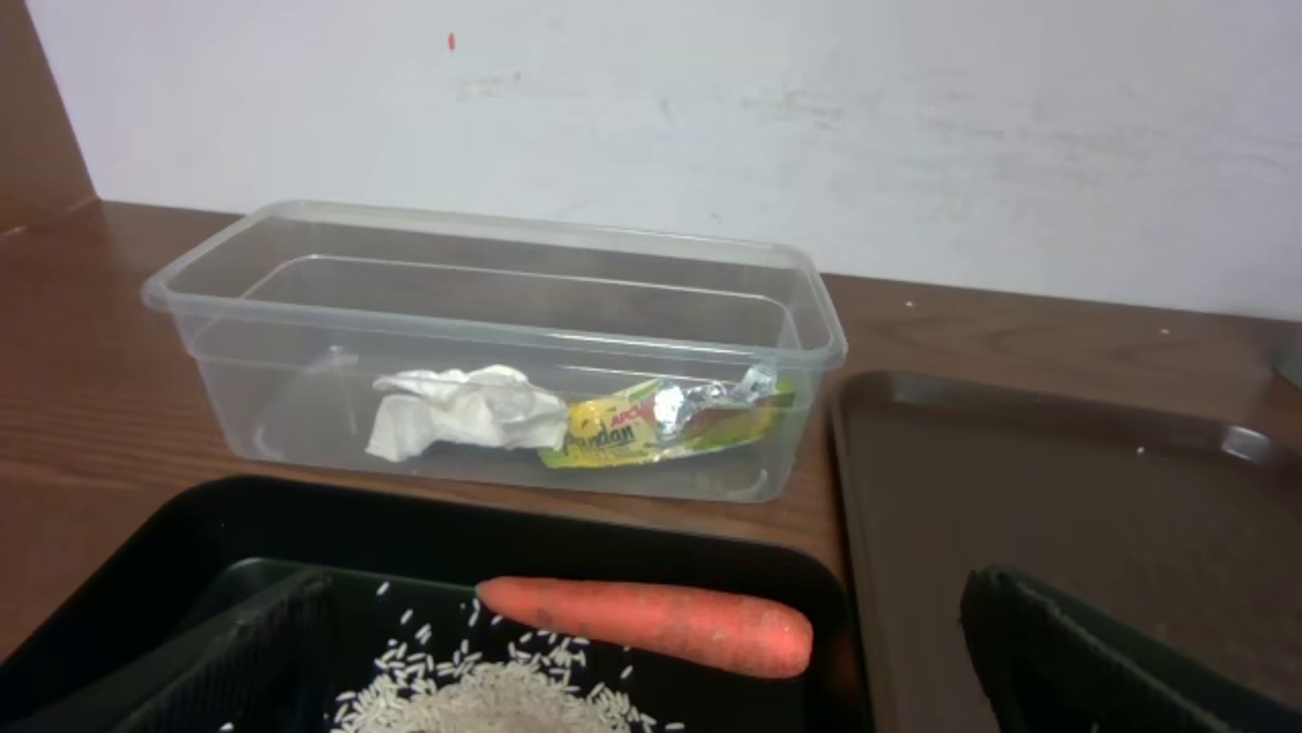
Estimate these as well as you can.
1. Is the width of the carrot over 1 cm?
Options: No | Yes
Yes
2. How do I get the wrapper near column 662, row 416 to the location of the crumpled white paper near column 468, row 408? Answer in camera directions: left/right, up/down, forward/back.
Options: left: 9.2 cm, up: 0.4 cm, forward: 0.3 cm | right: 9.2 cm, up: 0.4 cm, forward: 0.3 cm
left: 9.2 cm, up: 0.4 cm, forward: 0.3 cm
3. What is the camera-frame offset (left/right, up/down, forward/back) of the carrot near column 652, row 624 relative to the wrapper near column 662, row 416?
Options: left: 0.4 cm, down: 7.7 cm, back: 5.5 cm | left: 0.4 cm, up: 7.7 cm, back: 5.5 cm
left: 0.4 cm, down: 7.7 cm, back: 5.5 cm
